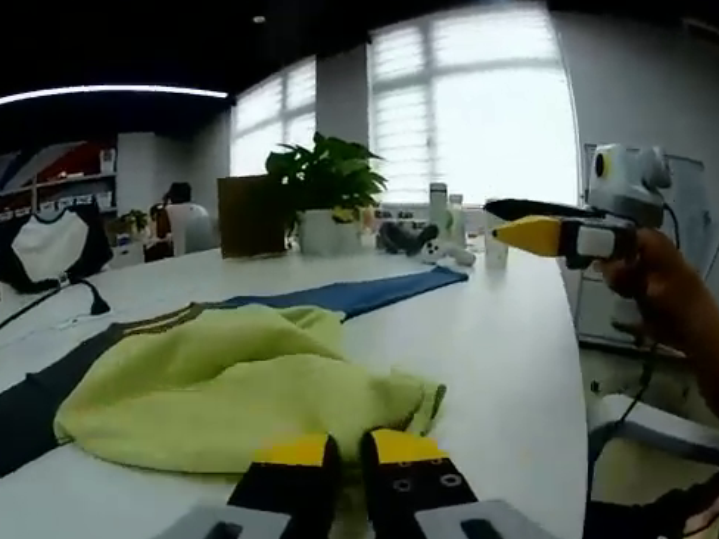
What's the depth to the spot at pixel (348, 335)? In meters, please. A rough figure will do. 0.31 m
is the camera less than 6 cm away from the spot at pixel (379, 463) No
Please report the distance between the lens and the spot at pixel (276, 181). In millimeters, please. 925 mm
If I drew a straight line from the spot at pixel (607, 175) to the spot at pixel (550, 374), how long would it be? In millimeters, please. 182 mm
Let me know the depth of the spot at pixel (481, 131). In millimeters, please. 2072 mm
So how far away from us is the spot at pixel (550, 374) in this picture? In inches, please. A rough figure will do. 8 in
